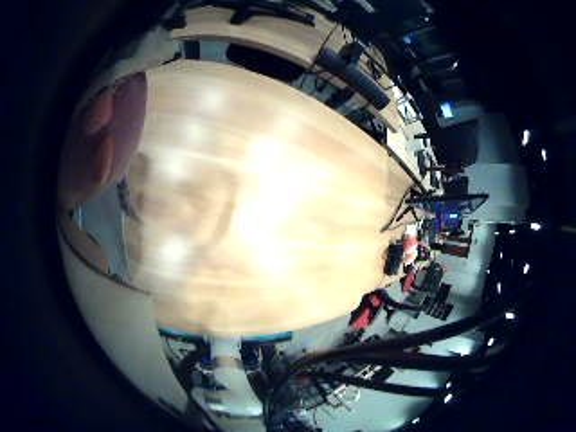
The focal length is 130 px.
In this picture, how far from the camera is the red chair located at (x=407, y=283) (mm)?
1572
